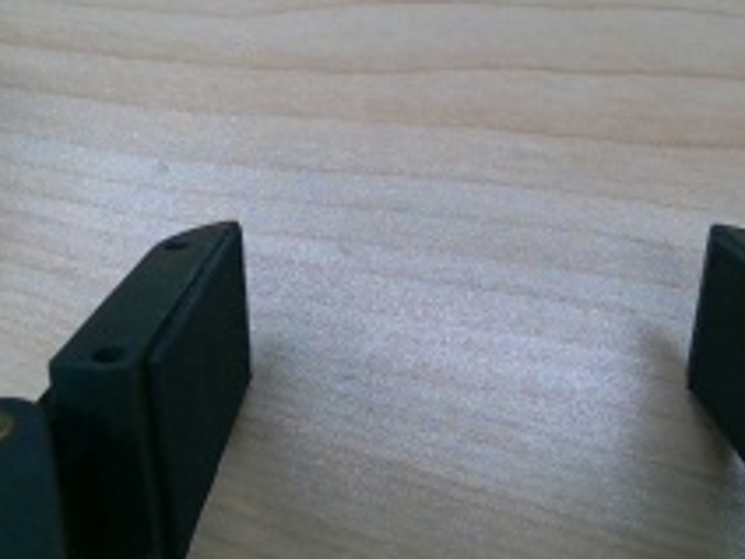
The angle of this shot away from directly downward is 25 degrees.
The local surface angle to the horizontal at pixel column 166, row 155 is 0 degrees.
